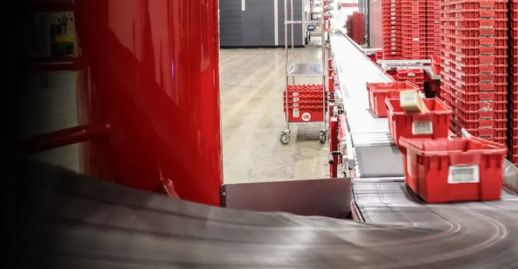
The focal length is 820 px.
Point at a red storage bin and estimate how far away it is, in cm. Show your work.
Position in the image: (453, 169)
Edges: (403, 164), (502, 173)
Size in pixels = sqrt((502 - 403)^2 + (173 - 164)^2) = 99 px
True size: about 57.8 cm
Depth = focal length * true size / size in pixels = 820 * 57.8 / 99 = 478.7 cm
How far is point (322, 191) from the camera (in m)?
3.796
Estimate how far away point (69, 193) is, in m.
3.204
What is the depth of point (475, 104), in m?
7.005
